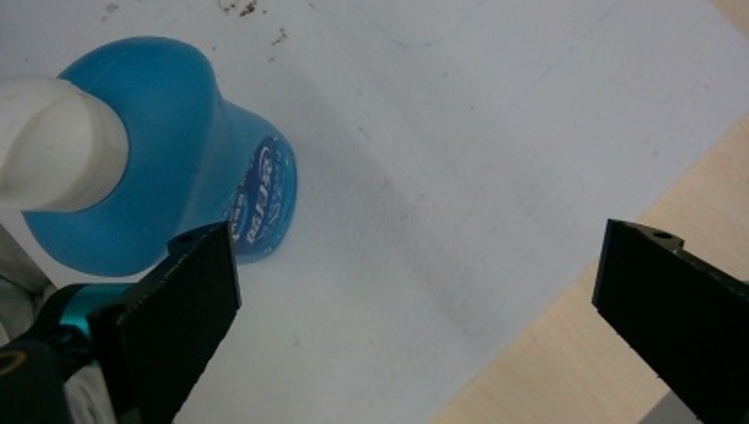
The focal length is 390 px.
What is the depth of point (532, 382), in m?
0.277
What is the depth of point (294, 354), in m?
0.271
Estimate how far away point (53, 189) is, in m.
0.089
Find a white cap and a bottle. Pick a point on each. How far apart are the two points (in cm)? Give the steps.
White cap: at (64, 136), depth ~ 8.8 cm
Bottle: at (138, 161), depth ~ 10.8 cm
Difference across the image ~ 0.6 cm
Depth difference = 10.8 - 8.8 = 2.0 cm
Distance = sqrt(difference across the image**2 + depth difference**2) = sqrt(0.6**2 + 2.0**2) = 2.1 cm
